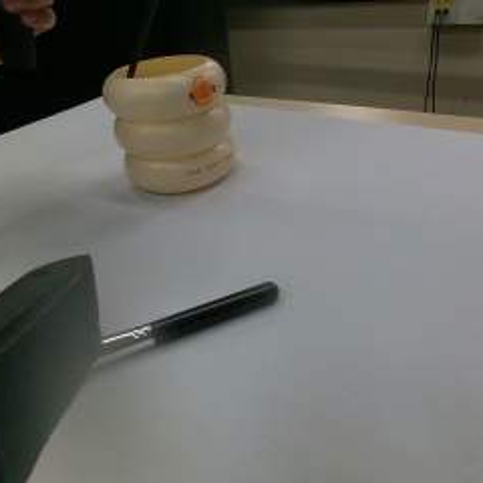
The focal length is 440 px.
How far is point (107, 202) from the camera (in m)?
0.386
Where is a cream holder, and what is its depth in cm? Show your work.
Location: (172, 123)
Endpoints: (114, 133), (230, 116)
Span in the image = √((230 - 114)² + (133 - 116)²) = 117 px
Actual span ≈ 9.8 cm
Distance = focal length × actual span / span in the image = 440 × 9.8 / 117 = 36.9 cm
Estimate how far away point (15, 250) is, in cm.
33.3
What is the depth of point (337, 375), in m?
0.207
